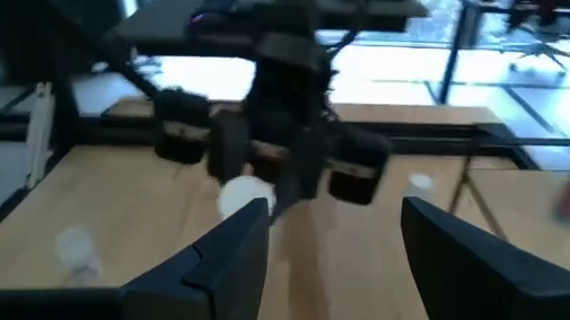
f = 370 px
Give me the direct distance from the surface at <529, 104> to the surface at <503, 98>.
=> 0.18 meters
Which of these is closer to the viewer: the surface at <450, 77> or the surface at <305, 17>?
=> the surface at <305, 17>
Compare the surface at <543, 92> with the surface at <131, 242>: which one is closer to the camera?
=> the surface at <131, 242>
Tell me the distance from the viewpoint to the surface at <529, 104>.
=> 2.65 meters
